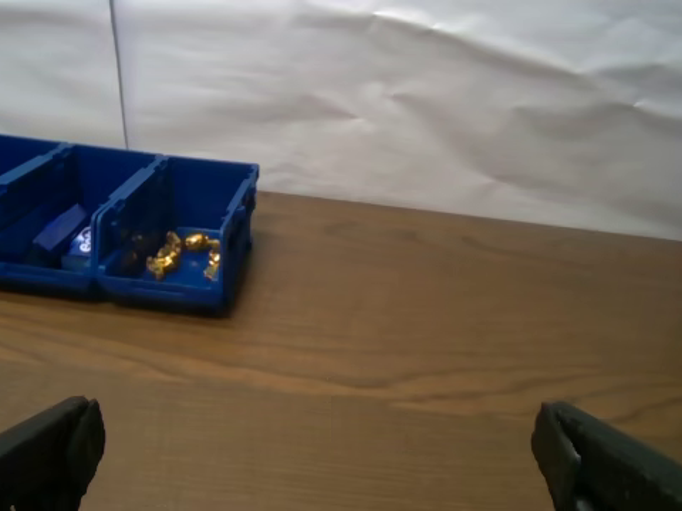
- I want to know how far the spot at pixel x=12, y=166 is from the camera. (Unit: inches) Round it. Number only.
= 19
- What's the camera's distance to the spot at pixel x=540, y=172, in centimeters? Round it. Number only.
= 59
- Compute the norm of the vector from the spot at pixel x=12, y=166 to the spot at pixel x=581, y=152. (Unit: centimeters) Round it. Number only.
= 65
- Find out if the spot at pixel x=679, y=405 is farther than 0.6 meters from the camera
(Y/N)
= N.
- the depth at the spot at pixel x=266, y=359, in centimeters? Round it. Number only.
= 35
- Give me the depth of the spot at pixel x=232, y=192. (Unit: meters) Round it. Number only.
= 0.48
